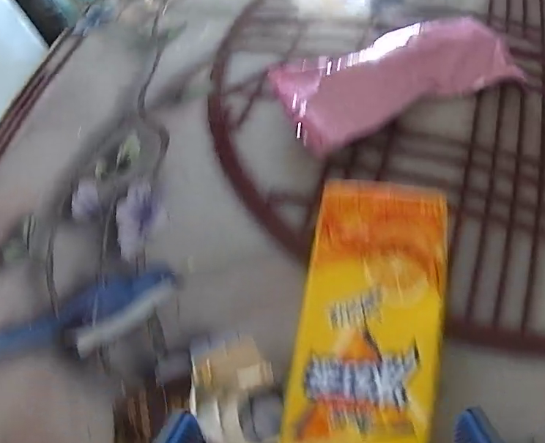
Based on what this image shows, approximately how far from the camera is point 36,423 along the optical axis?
22.7 centimetres

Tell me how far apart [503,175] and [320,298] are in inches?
5.23

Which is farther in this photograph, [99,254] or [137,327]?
[99,254]

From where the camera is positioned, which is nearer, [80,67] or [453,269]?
[453,269]

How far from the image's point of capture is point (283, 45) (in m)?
0.325

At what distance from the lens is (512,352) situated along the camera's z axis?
18.3cm

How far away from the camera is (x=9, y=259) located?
29.6cm

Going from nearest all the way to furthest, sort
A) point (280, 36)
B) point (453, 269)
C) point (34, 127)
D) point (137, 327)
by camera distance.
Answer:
point (453, 269) < point (137, 327) < point (280, 36) < point (34, 127)

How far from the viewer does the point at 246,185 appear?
0.266 metres

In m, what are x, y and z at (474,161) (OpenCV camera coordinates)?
(0.113, -0.037, 0.237)

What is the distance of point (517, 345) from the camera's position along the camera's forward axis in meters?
0.184

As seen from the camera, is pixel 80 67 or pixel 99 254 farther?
pixel 80 67

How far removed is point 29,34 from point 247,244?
76.89 inches

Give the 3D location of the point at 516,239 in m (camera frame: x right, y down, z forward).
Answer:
(0.125, 0.006, 0.209)

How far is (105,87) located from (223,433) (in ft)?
0.997

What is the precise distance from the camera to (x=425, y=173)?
0.241m

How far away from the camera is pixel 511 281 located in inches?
7.84

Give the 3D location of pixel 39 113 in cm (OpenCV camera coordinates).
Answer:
(-21.7, -10.7, 37.4)

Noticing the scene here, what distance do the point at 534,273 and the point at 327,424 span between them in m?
0.130

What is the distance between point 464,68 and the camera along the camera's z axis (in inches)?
9.99

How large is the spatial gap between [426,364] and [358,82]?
16.5 cm

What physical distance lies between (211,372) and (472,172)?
174 millimetres

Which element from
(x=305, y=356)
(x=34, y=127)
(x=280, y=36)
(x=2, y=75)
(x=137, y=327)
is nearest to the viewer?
(x=305, y=356)
